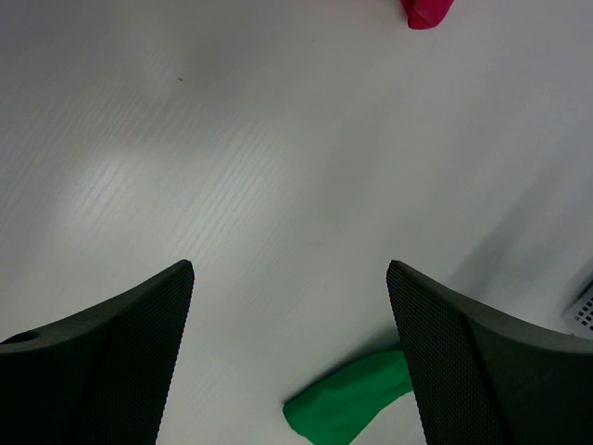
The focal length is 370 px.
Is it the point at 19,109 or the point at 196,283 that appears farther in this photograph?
the point at 196,283

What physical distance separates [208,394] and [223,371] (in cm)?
2.9

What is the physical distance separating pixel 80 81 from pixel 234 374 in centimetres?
26.5

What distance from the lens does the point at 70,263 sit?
8.66 inches

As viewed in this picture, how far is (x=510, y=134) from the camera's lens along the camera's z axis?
34.1 centimetres

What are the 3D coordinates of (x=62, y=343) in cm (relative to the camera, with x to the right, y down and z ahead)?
(-4.5, 2.3, 6.9)

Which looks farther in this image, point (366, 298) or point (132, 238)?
point (366, 298)

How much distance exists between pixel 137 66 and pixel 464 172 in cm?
28.6

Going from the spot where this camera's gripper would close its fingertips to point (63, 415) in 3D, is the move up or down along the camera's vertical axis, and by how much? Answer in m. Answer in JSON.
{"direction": "down", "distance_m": 0.017}

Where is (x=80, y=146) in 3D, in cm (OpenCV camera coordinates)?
(-11.6, -4.2, 19.3)

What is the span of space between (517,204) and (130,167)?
0.395 meters

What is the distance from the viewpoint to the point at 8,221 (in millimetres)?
195

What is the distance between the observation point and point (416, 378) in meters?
0.120

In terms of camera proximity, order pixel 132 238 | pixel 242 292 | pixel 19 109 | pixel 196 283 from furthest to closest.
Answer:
1. pixel 242 292
2. pixel 196 283
3. pixel 132 238
4. pixel 19 109

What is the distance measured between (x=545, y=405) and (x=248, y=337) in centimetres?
28.1

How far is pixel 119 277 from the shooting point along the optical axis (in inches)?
9.40

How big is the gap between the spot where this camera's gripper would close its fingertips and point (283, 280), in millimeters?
157

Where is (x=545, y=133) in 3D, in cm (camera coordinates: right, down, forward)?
(25.1, -9.2, 36.4)

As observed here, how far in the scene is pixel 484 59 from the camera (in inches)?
11.19

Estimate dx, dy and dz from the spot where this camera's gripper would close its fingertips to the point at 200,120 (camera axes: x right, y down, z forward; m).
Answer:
(-0.054, -0.079, 0.065)

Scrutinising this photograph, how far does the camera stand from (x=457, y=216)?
14.42 inches

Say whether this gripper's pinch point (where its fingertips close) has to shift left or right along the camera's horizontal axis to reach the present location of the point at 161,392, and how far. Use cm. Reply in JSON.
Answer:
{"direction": "left", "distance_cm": 4.0}

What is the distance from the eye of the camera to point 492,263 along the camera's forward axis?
442mm

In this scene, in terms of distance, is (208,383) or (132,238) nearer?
(132,238)

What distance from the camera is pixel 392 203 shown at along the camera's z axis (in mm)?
317

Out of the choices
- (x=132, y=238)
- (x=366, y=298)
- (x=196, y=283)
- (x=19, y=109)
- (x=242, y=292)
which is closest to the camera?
(x=19, y=109)

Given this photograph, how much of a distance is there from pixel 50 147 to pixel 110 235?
6.0cm
